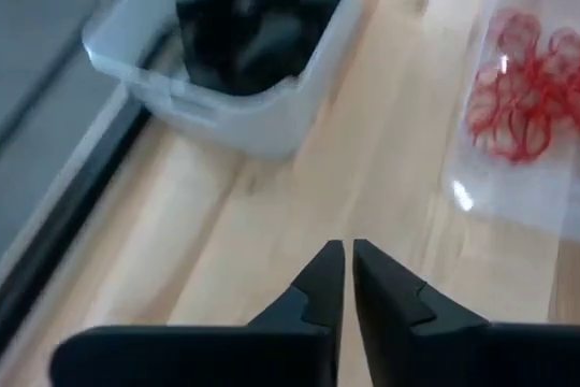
- the white basket at (260, 123) left-right offset: left 46 millimetres
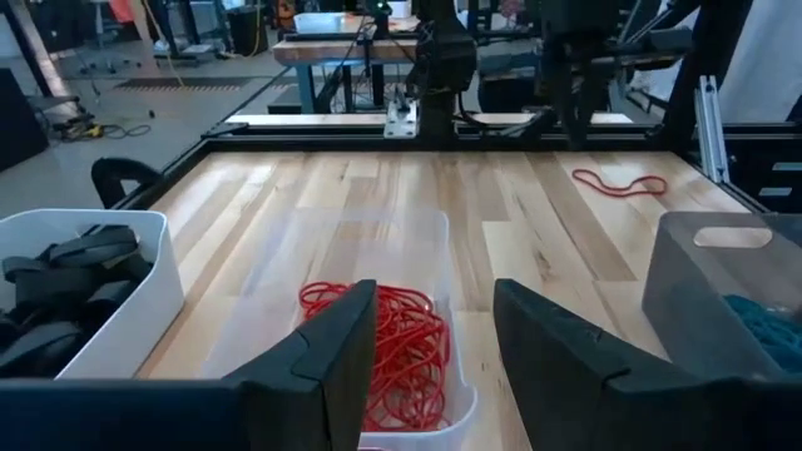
- the white basket at (113, 356) left-right offset: left 206 millimetres
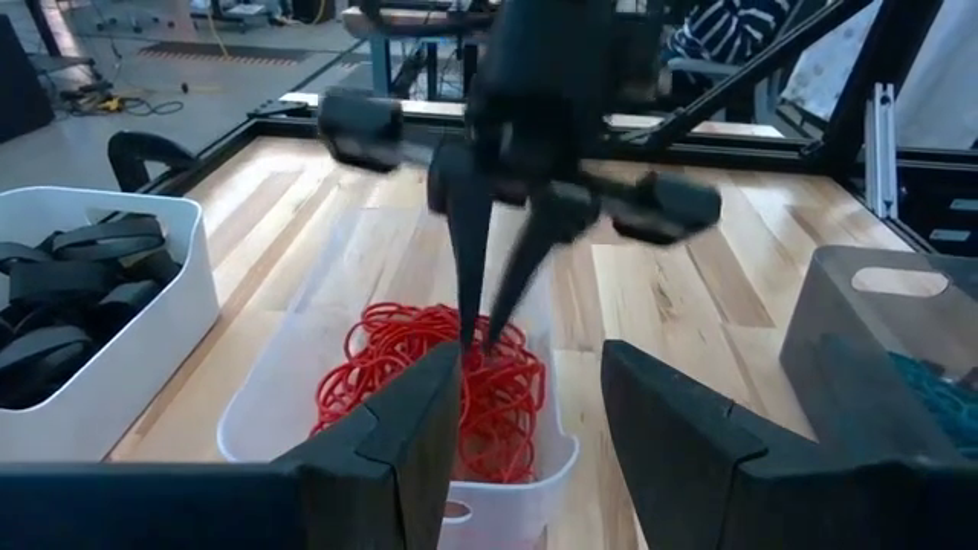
- the white basket at (69, 428) left-right offset: left 210 millimetres
